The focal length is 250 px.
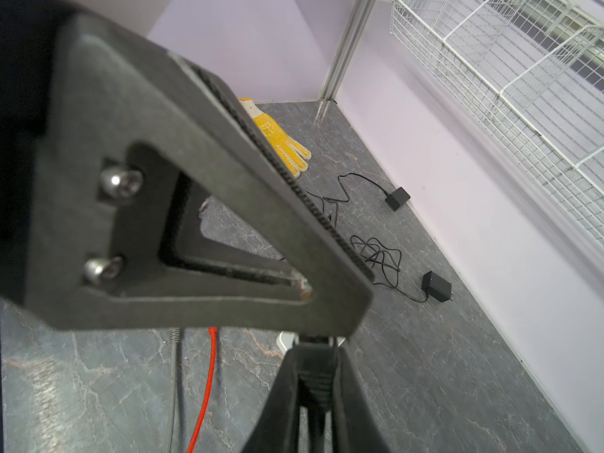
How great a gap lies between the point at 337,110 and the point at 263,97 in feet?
0.706

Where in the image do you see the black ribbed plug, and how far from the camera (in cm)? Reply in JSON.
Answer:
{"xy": [315, 382], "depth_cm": 7.9}

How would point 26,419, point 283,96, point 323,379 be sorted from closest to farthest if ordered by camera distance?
1. point 323,379
2. point 26,419
3. point 283,96

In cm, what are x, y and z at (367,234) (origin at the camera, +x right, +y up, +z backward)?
(14.2, -1.5, -53.9)

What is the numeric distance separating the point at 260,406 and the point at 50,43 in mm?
388

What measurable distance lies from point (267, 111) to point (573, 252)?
67.5 cm

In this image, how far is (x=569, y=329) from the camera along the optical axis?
0.443 meters

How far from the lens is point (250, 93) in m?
0.663

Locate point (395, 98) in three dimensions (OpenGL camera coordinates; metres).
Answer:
(0.233, 0.298, -0.614)

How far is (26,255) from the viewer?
60 mm

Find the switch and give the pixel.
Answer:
[285, 339]

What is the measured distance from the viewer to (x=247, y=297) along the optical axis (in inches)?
2.71

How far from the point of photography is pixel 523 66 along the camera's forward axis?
392mm

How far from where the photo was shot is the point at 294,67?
2.175ft

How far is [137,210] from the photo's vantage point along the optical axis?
6.3cm

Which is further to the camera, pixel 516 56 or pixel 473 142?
pixel 473 142

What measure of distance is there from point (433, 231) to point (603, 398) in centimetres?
37.9

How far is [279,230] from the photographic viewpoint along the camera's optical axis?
0.193ft

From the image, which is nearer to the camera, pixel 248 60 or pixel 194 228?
pixel 194 228
